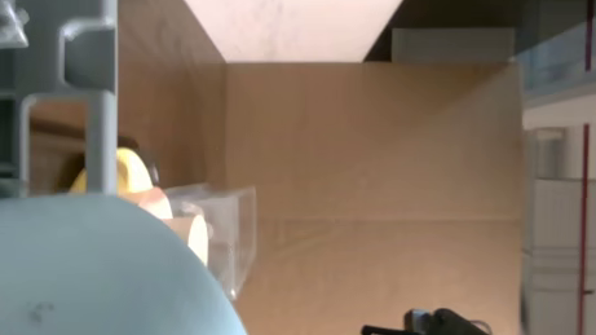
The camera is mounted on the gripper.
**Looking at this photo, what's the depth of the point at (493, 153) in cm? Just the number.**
113.0

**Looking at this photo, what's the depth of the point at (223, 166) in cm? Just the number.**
105.2

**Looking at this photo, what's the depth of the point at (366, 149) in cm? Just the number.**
112.6

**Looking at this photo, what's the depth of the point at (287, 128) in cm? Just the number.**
111.8

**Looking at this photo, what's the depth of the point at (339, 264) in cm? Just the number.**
112.4

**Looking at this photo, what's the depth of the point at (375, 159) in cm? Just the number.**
112.6

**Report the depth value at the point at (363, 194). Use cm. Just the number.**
112.5

